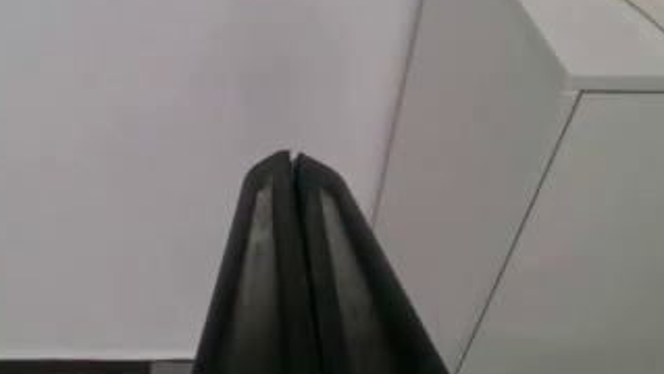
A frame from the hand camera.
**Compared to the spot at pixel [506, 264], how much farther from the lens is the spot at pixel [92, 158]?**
26.2 centimetres behind.

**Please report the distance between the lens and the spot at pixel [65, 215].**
Its depth is about 79.7 centimetres.

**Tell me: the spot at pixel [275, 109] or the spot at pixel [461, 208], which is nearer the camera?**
It looks like the spot at pixel [461, 208] is nearer.

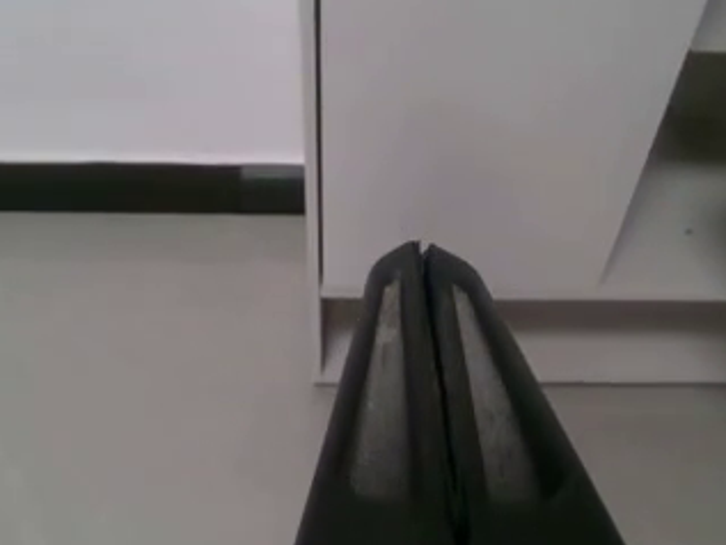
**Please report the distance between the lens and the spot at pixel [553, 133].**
Its depth is about 56.6 centimetres.

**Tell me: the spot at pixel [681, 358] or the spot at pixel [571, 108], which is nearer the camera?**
It looks like the spot at pixel [571, 108] is nearer.

